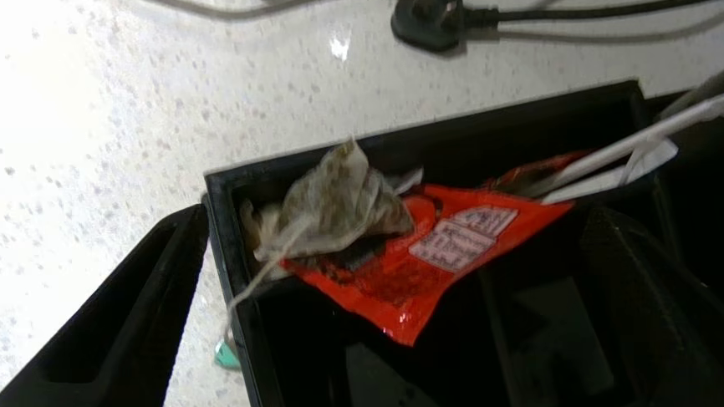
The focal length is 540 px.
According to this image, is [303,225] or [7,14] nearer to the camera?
[303,225]

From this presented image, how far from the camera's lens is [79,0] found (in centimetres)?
27.7

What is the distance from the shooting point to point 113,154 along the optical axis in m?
0.26

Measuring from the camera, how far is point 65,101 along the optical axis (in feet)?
0.85

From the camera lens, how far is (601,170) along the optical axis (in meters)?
0.20

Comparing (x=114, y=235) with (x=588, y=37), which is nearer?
(x=114, y=235)

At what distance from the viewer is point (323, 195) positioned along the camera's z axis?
156 millimetres

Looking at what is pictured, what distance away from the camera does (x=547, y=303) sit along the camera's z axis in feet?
0.84

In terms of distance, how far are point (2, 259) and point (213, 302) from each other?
9.4 cm

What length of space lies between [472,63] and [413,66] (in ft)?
0.12

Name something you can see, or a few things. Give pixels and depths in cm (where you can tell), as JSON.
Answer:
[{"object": "tea bag", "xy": [328, 208], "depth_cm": 15.6}, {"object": "red packet", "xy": [428, 262]}]

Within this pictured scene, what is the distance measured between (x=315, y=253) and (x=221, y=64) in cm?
16.3

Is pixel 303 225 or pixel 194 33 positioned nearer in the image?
pixel 303 225

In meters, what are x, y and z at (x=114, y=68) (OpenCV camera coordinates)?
(-0.121, -0.066, 0.269)

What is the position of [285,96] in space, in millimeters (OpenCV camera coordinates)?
(-40, -55, 287)

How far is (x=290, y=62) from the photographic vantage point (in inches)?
11.53

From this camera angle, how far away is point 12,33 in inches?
10.47

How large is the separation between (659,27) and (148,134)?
308mm
